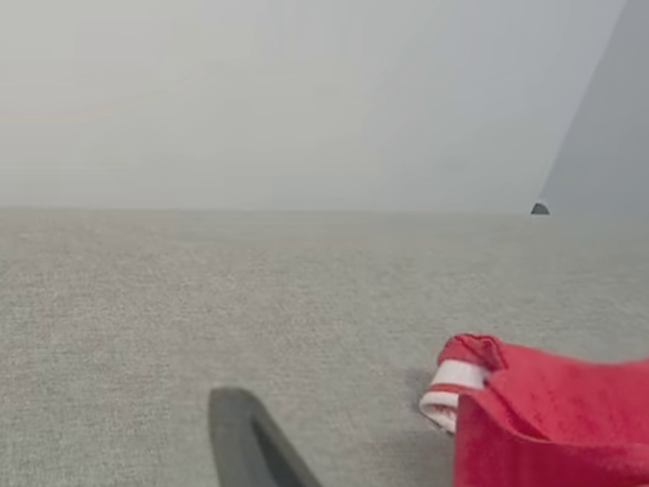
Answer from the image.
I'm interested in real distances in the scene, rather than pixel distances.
- Work out how far pixel 78,402 is from pixel 508,269.
- 24.9cm.
- Work out how far pixel 316,145 is from pixel 149,281.
- 39.6cm.
- Work out how far pixel 508,35 is from pixel 289,173.
- 21.8cm.
- Which sits in front relative to the camera, pixel 166,424 or pixel 508,35?
- Pixel 166,424.
- depth from camera for pixel 316,145
- 70.4cm.
- hey which is further back, pixel 289,173 or pixel 149,281
- Pixel 289,173.
- What is the depth value of pixel 508,269?
- 42.0cm.
- How far is pixel 78,402 from me, looking through this camera?
- 24.4cm.
